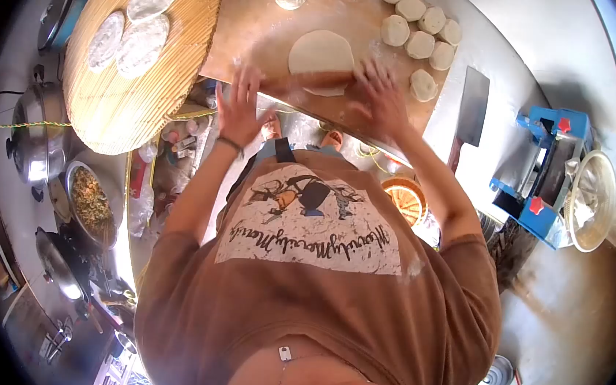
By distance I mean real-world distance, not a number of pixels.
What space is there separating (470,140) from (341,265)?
1.849ft

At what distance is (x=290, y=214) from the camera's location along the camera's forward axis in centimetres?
24.0

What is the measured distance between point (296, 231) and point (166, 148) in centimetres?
148.1

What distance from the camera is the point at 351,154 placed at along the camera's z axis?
4.539 feet

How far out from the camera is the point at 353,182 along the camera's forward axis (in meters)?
0.37

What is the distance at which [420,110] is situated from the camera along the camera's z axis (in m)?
0.45

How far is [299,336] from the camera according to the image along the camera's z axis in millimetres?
162

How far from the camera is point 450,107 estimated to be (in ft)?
1.53

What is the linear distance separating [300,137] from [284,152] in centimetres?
91.7

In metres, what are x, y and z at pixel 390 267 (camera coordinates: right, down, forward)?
(0.076, 0.071, 0.193)

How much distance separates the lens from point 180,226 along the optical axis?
30.3 centimetres

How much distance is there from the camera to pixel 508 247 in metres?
1.84

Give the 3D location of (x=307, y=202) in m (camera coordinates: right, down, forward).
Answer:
(0.000, 0.012, 0.260)

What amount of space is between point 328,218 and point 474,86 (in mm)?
568

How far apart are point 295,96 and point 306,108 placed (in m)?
0.04

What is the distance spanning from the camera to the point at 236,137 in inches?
14.64

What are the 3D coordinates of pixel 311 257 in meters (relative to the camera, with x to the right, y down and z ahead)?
(0.003, 0.059, 0.199)
